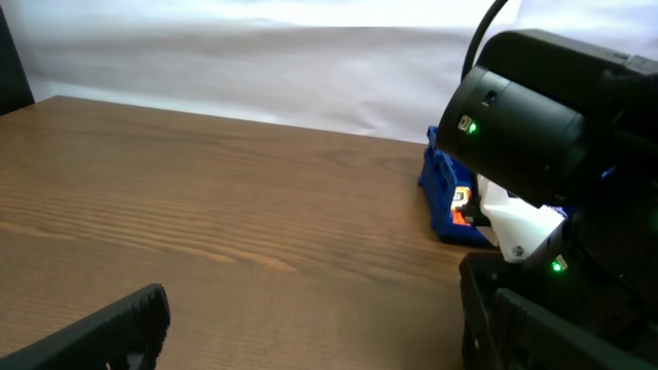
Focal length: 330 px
How far back from the lens is the point at [144, 39]? Answer in a sentence. The image puts the point at [144, 39] at a depth of 57.6 centimetres.
Guess how far the tray seen at [442, 200] is from the lens. Answer in a sentence. The camera sees the tray seen at [442, 200] at a depth of 38.5 centimetres.
Which one is closer to the lens, the point at [502, 330] or the point at [182, 302], in this image? Answer in a sentence. Weighing the point at [502, 330] against the point at [182, 302] for camera distance, the nearer is the point at [502, 330].
what is distance of the point at [465, 150] to the camera
Answer in a sentence. The camera is separated from the point at [465, 150] by 15.3 centimetres.
Which one is farther, camera-wise: the point at [198, 78] or the point at [286, 172]? Answer in a sentence. Checking the point at [198, 78] against the point at [286, 172], the farther from the camera turns out to be the point at [198, 78].
How far into the scene is the point at [375, 23], counting from the camera? Answer in a sentence. The point at [375, 23] has a depth from the camera of 51.7 centimetres.
What's the spatial distance between the point at [286, 172] and the tray seen at [442, 200]? Answer in a sentence. The distance of the point at [286, 172] from the tray seen at [442, 200] is about 21.9 centimetres.
